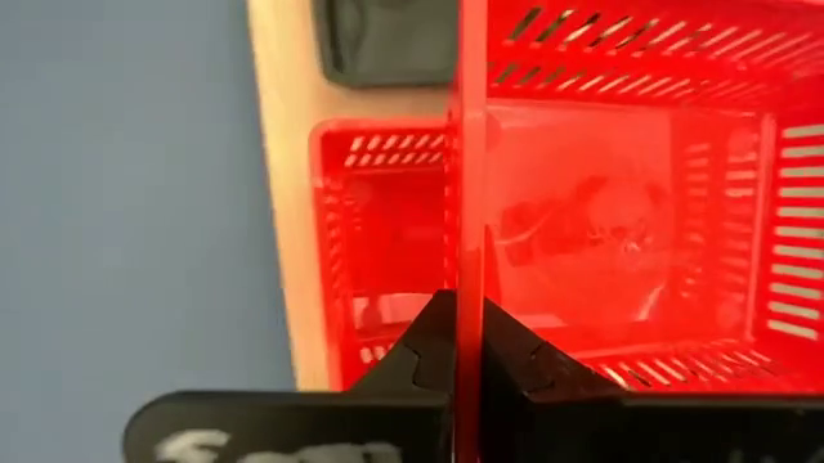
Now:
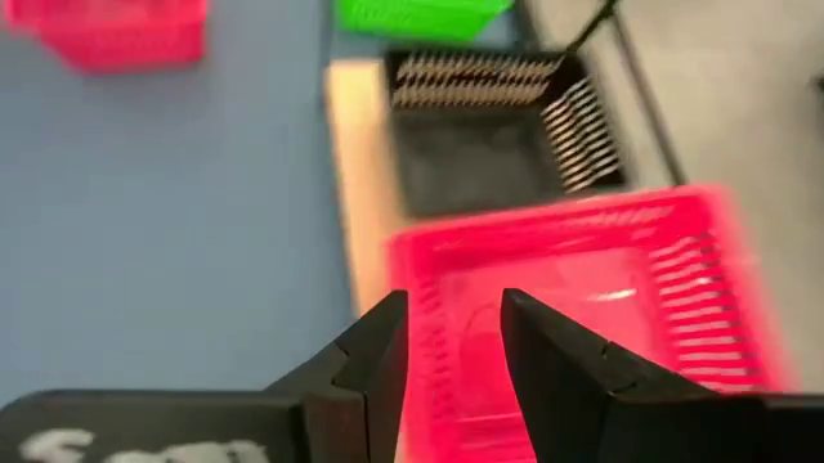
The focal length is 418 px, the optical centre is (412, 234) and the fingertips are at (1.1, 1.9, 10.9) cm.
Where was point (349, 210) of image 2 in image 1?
[265, 86]
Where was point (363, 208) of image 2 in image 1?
[285, 76]
